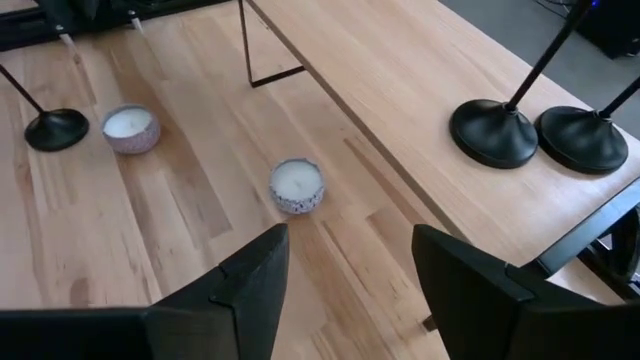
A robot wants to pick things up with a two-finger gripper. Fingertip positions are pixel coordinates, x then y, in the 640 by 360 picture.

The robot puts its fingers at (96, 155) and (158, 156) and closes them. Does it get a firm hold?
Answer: No

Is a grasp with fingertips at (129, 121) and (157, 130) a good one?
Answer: No

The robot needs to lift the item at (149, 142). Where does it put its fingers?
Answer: [[102, 150], [166, 121]]

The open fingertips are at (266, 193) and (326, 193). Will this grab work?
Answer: Yes

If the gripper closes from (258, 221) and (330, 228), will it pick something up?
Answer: No

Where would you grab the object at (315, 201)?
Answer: [[262, 192], [330, 191]]

